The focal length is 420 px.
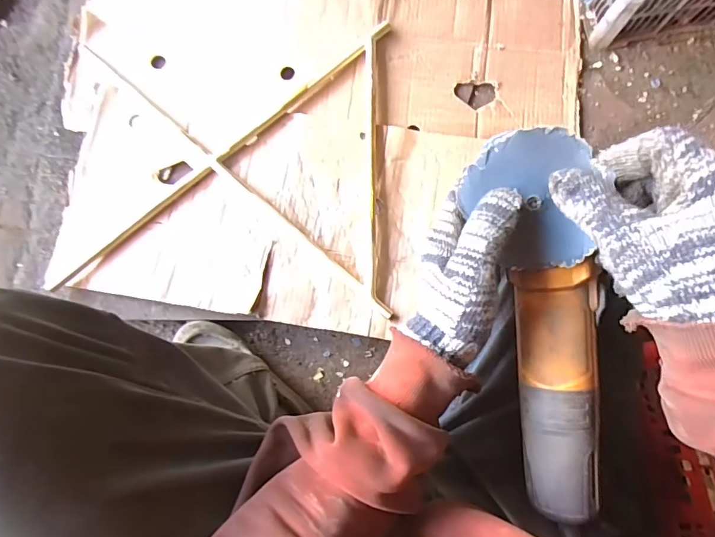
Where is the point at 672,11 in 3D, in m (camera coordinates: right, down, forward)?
(0.481, -0.392, 0.643)

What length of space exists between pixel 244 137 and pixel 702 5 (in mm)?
738

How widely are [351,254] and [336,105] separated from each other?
24.4 centimetres

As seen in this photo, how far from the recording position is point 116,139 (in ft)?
2.170

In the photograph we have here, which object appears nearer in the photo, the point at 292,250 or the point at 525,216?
the point at 525,216

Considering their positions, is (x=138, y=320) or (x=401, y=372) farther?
(x=138, y=320)

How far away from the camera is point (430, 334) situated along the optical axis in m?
0.304

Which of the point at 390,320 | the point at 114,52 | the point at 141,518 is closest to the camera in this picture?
the point at 141,518

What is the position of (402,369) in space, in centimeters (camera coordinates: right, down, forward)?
(3.2, 7.2, 30.2)

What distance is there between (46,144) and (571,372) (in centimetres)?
82.4

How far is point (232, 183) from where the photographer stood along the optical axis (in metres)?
0.654

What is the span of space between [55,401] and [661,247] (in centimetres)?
35.9

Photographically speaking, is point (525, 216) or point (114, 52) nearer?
point (525, 216)

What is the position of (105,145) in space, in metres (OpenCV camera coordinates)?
(-0.393, -0.193, 0.661)

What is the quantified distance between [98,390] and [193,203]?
443 mm

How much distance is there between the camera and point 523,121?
2.241 feet

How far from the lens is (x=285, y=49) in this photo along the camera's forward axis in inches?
27.32

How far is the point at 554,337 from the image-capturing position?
326 millimetres

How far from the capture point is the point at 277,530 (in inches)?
10.46

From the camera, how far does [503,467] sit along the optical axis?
375mm

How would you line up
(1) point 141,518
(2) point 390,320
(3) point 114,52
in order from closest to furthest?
1. (1) point 141,518
2. (2) point 390,320
3. (3) point 114,52

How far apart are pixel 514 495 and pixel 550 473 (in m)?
0.053

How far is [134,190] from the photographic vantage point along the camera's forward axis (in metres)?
0.650
